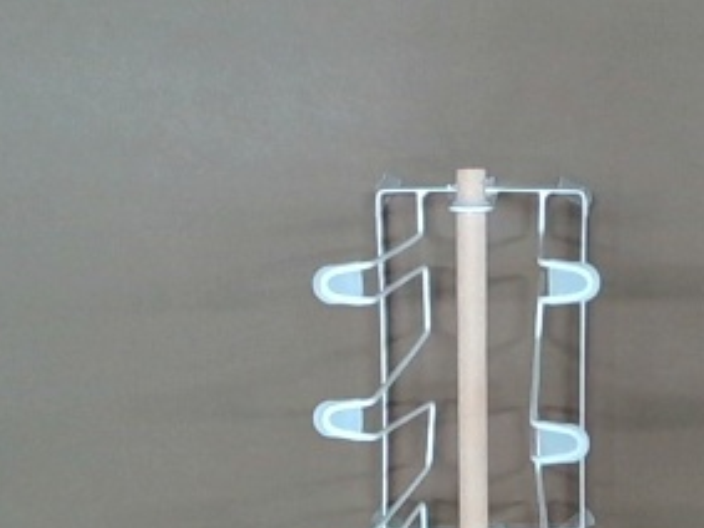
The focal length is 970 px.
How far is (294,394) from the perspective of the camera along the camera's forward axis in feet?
2.12

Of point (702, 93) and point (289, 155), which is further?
point (289, 155)

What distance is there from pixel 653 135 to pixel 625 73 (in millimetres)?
43

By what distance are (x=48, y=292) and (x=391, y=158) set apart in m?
0.24

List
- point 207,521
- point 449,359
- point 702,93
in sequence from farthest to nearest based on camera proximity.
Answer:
1. point 207,521
2. point 449,359
3. point 702,93

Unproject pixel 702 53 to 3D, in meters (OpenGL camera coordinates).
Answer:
(0.219, 0.133, -0.580)

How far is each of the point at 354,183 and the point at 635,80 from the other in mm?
190

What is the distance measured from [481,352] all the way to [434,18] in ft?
0.83

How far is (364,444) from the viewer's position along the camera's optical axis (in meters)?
0.64

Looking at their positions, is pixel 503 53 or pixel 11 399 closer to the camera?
pixel 503 53

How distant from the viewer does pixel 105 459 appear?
673 millimetres

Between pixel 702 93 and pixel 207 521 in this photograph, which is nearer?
pixel 702 93

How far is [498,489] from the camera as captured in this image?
2.062 ft

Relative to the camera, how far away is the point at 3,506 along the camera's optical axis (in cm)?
68.9

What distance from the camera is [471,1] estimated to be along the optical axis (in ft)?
1.98

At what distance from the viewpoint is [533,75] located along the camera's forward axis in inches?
23.62

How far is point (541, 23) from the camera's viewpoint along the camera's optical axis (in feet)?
1.96

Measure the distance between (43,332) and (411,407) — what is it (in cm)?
24.6

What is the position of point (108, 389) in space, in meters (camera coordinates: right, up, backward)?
(-0.157, -0.083, -0.668)

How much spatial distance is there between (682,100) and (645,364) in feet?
0.56

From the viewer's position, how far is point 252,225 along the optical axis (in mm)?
640

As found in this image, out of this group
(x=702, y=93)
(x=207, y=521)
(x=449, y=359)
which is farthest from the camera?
(x=207, y=521)

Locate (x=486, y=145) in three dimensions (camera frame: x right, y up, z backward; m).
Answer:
(0.086, 0.075, -0.610)
